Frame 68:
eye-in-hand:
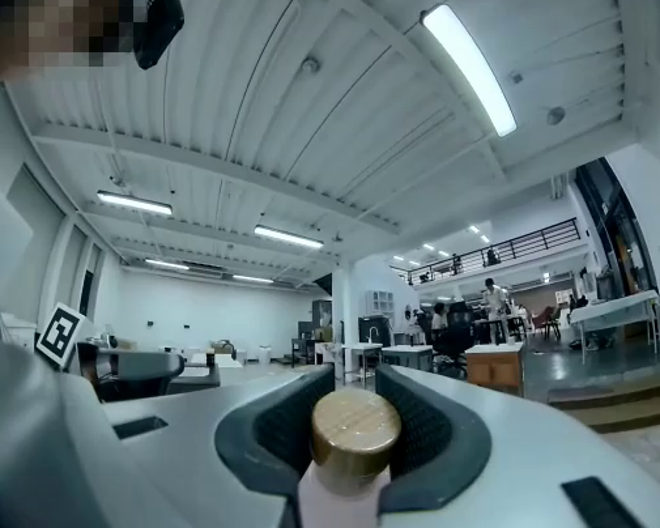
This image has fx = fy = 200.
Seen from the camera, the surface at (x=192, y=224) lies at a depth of 11 feet.
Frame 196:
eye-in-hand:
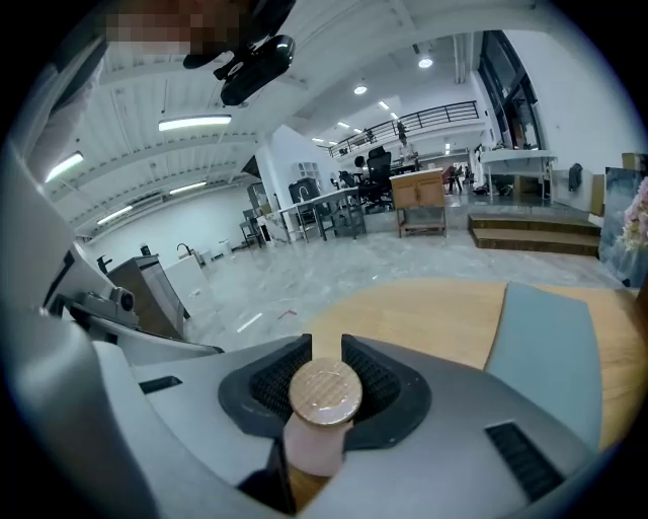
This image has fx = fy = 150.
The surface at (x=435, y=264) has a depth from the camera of 4 feet.
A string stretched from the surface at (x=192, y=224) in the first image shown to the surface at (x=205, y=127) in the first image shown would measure 8 feet.
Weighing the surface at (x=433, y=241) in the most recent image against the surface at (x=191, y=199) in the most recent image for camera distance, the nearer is the surface at (x=433, y=241) in the most recent image.
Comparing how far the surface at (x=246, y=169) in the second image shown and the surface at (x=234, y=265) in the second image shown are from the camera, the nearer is the surface at (x=234, y=265) in the second image shown.
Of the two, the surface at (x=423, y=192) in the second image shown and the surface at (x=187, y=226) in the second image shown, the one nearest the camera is the surface at (x=423, y=192) in the second image shown.
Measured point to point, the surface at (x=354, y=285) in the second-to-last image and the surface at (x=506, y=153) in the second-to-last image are 12 feet apart.
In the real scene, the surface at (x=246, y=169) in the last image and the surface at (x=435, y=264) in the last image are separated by 19 feet, point to point.
